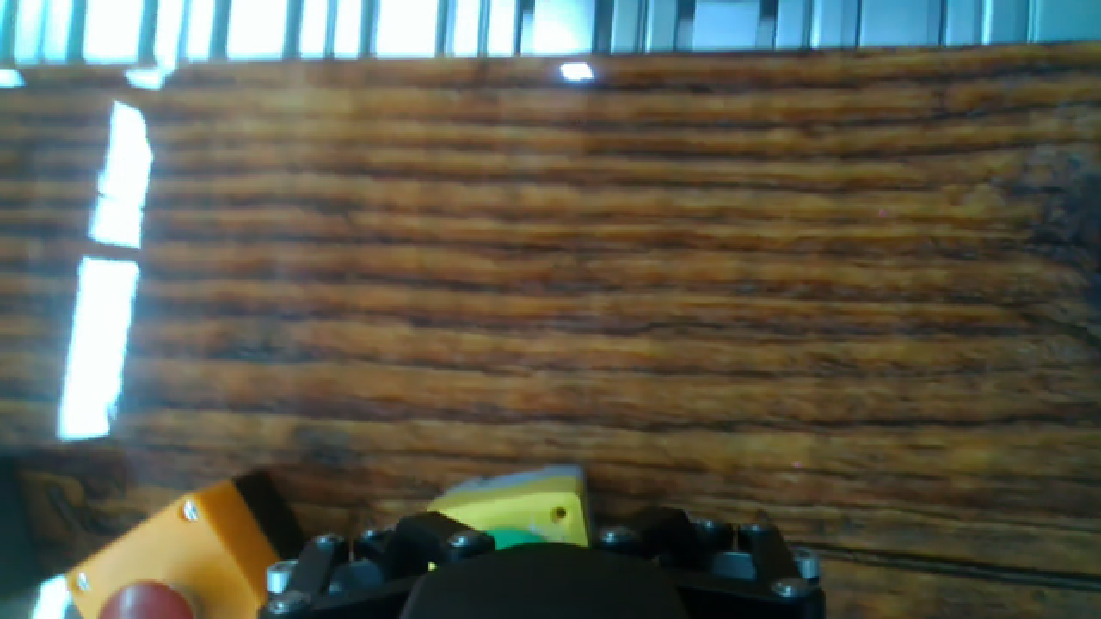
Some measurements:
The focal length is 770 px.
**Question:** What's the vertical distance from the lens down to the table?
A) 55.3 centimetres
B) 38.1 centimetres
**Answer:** B)

